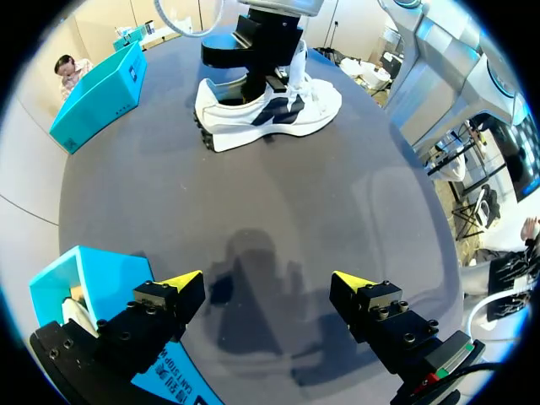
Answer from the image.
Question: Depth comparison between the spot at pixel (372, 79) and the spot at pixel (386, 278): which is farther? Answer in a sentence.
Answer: The spot at pixel (372, 79) is further away.

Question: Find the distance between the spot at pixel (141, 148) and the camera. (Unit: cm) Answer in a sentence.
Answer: Its depth is about 29.1 centimetres.

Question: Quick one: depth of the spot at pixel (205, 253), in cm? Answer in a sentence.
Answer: I'd say 24.1 centimetres.

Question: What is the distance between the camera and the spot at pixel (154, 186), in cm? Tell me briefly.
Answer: Roughly 26.7 centimetres.

